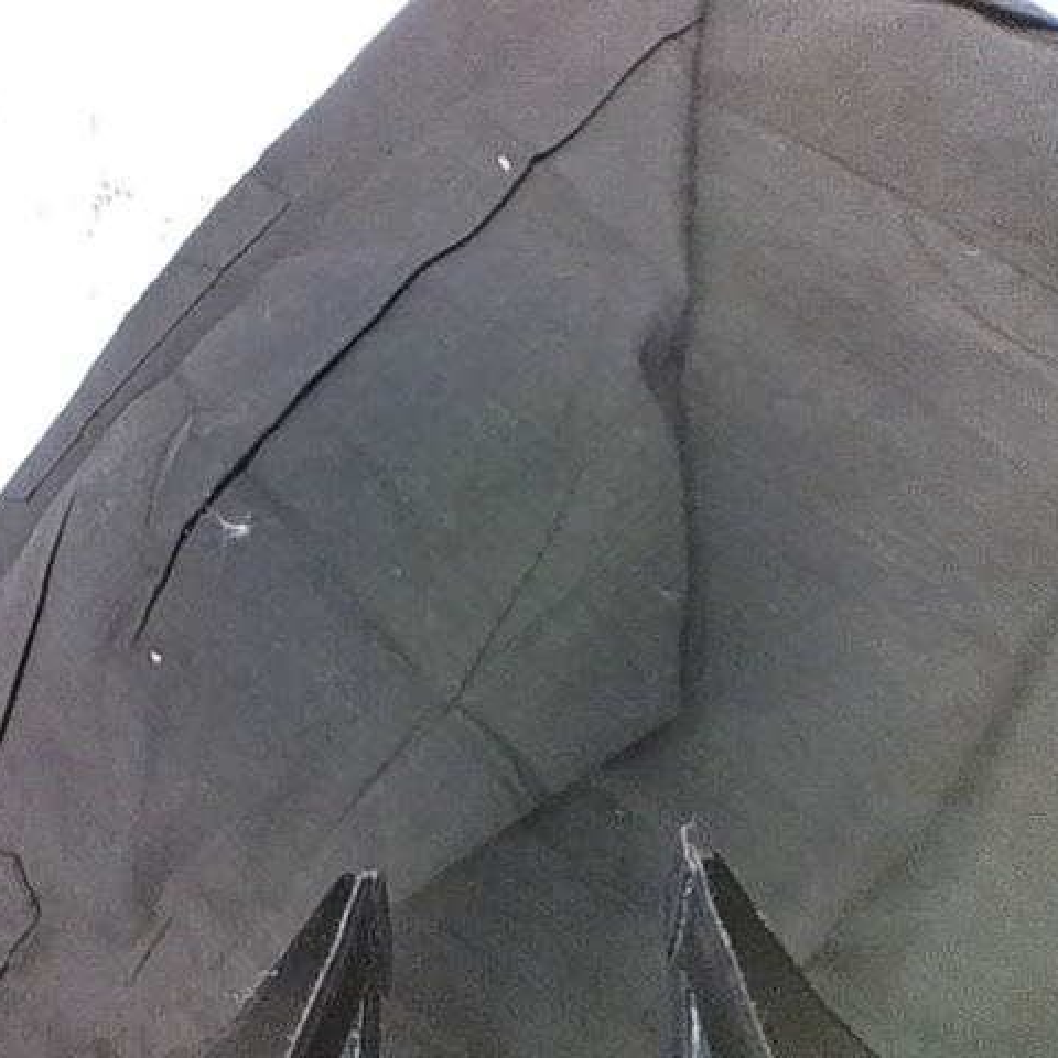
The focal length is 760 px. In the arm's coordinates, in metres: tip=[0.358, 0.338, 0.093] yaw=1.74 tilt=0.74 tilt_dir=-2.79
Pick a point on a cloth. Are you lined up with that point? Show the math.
Cloth: pixel (677, 408)
Spot straight below the gripper: (557, 834)
Offset right in the image ≈ 0.034 m
Offset up in the image ≈ 0.103 m
Image right, in the arm's axes = (cos(yaw), sin(yaw)) = (cos(1.74), sin(1.74)) = (-0.168, 0.986)
Image up, in the arm's axes = (-sin(yaw), cos(yaw)) = (-0.986, -0.168)
Move = offset right · image right + offset up · image up = 0.034 · (-0.168, 0.986) + 0.103 · (-0.986, -0.168) = (-0.107, 0.016) m
Target = tip + move = (0.358, 0.338) + (-0.107, 0.016) = (0.251, 0.354) m
Distance to move = √((-0.107)² + 0.016²) = 0.108 m
Lined up (within 0.02 m)? 0.108 ≥ 0.02, so no
